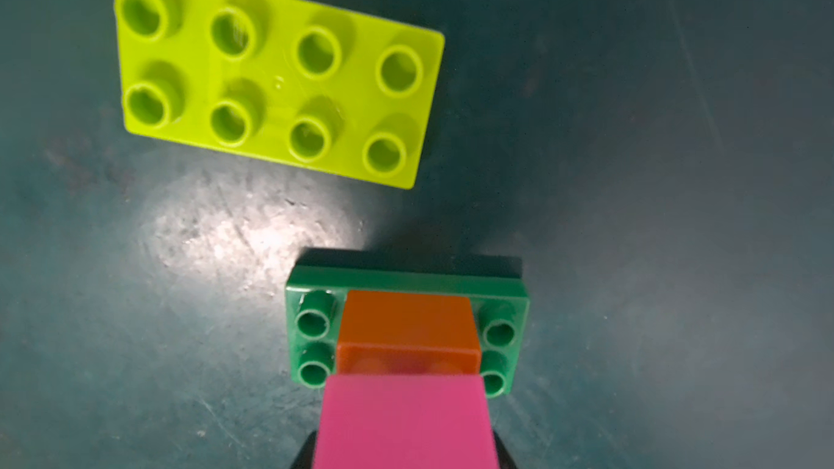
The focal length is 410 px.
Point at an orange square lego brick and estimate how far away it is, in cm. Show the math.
Pixel: (404, 332)
Opposite edges: (339, 331), (476, 333)
Apparent size = √((476 − 339)² + (333 − 331)²) = 137 px
Real size ≈ 3.1 cm
Distance from the camera = focal length × real size / apparent size = 410 × 3.1 / 137 = 9.3 cm
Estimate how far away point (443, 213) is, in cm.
10.6
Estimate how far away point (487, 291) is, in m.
0.107
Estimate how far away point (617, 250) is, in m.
0.110
